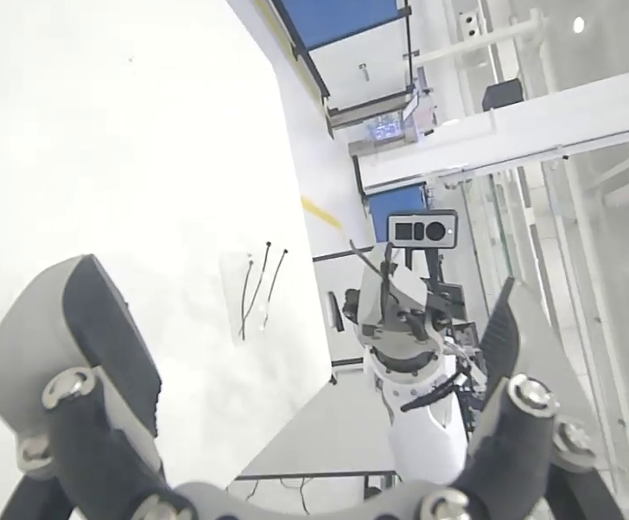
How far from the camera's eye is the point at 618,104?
3.01 m

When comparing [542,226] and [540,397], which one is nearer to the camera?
[540,397]

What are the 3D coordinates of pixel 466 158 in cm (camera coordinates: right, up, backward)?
(151.5, 101.0, -398.7)

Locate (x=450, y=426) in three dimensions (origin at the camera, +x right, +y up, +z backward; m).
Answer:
(0.142, -0.174, -0.416)

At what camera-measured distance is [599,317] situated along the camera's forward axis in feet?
14.93

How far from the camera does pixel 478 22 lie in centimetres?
454.0

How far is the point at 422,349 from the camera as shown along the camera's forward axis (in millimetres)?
338

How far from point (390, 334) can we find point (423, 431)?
14.9 centimetres

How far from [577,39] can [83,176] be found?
17.039 feet

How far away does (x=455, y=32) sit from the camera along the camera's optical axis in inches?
181.10

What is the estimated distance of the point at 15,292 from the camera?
0.631 ft

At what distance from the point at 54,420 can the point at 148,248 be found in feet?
0.80

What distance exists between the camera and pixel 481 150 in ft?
12.63

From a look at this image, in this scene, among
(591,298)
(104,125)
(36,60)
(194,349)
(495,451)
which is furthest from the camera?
(591,298)

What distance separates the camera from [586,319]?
4579mm

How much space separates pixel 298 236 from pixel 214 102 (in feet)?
0.97

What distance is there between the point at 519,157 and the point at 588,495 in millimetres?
4106

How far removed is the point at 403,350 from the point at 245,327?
0.593 ft

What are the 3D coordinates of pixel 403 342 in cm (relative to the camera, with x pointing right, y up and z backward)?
(7.5, -6.9, -33.3)

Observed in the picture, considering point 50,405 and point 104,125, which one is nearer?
point 50,405

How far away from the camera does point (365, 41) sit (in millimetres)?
3480

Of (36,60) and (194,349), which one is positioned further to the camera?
(194,349)

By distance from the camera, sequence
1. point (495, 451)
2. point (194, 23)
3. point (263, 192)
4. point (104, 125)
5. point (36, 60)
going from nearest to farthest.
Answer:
point (495, 451)
point (36, 60)
point (104, 125)
point (194, 23)
point (263, 192)
